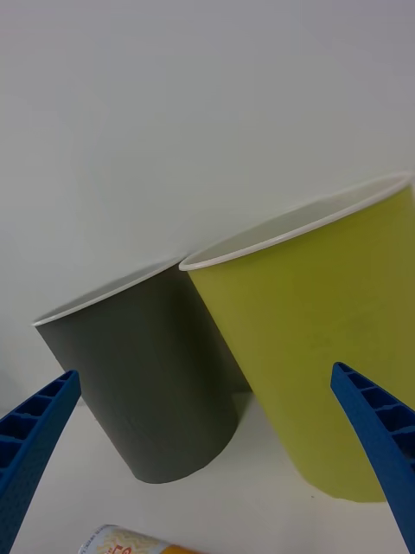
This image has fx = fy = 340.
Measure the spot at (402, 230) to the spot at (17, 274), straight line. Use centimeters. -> Roughly 68 cm
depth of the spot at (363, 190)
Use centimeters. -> Roughly 33 cm
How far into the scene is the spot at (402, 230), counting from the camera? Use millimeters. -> Roughly 216 mm
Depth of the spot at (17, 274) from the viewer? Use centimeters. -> Roughly 67 cm
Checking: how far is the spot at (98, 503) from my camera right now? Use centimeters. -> Roughly 41 cm
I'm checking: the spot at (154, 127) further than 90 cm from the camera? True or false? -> False
